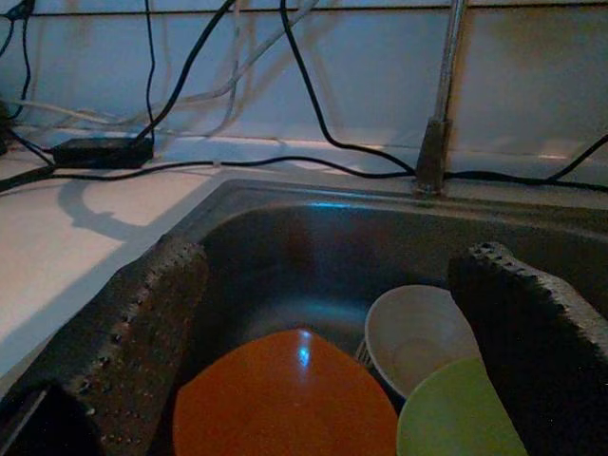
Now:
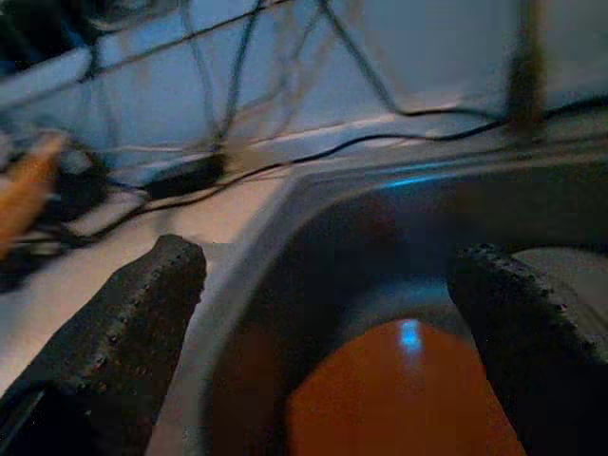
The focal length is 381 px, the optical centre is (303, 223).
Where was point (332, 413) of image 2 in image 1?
[219, 409]
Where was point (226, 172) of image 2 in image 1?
[153, 158]
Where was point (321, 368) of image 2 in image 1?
[215, 365]
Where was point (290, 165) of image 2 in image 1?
[217, 166]
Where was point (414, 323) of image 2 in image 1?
[310, 335]
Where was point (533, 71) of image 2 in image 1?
[445, 137]
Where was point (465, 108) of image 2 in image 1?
[385, 153]
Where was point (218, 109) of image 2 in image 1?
[157, 93]
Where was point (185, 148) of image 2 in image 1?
[110, 122]
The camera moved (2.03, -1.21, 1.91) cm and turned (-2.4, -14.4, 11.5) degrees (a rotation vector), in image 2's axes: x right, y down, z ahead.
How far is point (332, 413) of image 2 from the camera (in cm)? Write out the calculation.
In image 1: (219, 409)
Lens distortion: small
With the camera's turn undone = (219, 409) rotated by (2.4, 14.4, -11.5) degrees = (352, 391)
Disparity in y = 391 - 413 = -22 px
Pixels from centre = 391 - 223 = 168 px
Depth = (focal length * move down - pixels from centre * move ahead) / disparity = (381 * (-1.21) - 168 * 1.91) / (-22) = (-461.01 - 320.88) / (-22) = -781.89 / (-22) = 35.5 cm
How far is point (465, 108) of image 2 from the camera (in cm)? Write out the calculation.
In image 1: (385, 153)
Lens distortion: small
With the camera's turn undone = (385, 153) rotated by (2.4, 14.4, -11.5) degrees = (474, 103)
Disparity in x = 474 - 465 = 9 px, too small to triangulate
Depth by eye ≈ 44.0 cm
